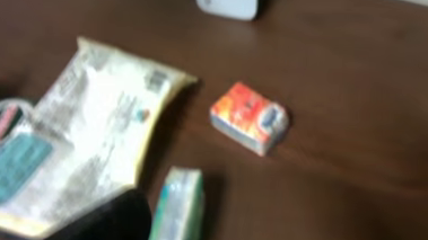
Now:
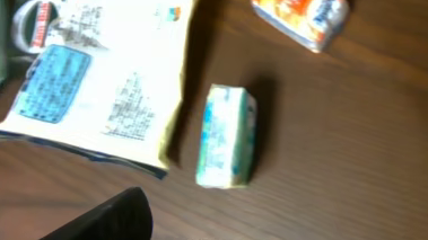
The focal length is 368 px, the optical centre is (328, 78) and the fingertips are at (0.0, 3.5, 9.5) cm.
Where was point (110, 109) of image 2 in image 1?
[59, 195]
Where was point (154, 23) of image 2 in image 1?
[122, 122]
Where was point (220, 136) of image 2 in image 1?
[174, 212]
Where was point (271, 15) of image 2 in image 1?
[226, 122]
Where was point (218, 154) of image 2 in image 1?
[171, 227]
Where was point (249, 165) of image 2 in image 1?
out of view
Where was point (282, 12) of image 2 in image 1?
[236, 119]
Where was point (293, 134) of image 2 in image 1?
[237, 225]
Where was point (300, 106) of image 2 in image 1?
[245, 200]
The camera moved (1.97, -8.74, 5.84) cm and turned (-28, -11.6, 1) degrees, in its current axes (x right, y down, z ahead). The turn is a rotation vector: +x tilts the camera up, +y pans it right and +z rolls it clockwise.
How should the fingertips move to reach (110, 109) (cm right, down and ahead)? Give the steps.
In image 1: (59, 195)
Lens distortion: small
Without the rotation = (59, 195) rotated by (28, 11.6, -1) degrees = (167, 11)
Parallax in y = 11 - 109 = -98 px
Pixels from centre = 11 - 78 = -67 px
Depth = (focal length * move down - pixels from centre * move ahead) / parallax = (368 * (-8.74) - (-67) * 5.84) / (-98) = (-3216.32 - (-391.28)) / (-98) = -2825.04 / (-98) = 28.8 cm
Right of the camera ≈ -17.2 cm
Down from the camera ≈ 2.5 cm
Offset = (right, down, depth) - fingertips = (-17.2, 2.5, 28.8) - (0.0, 3.5, 9.5) = (-17.2, -1.0, 19.3) cm
Is that point where the fingertips would close? no
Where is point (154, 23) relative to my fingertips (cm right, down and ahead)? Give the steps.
In image 1: (122, 122)
Lens distortion: small
Without the rotation = (122, 122) rotated by (28, 11.6, -1) degrees = (202, -58)
Parallax in y = -58 - 23 = -81 px
Pixels from centre = -58 - 78 = -136 px
Depth = (focal length * move down - pixels from centre * move ahead) / parallax = (368 * (-8.74) - (-136) * 5.84) / (-81) = (-3216.32 - (-794.24)) / (-81) = -2422.08 / (-81) = 29.9 cm
Right of the camera ≈ -14.3 cm
Down from the camera ≈ -4.6 cm
Offset = (right, down, depth) - fingertips = (-14.3, -4.6, 29.9) - (0.0, 3.5, 9.5) = (-14.3, -8.1, 20.4) cm
Is that point where the fingertips would close? no
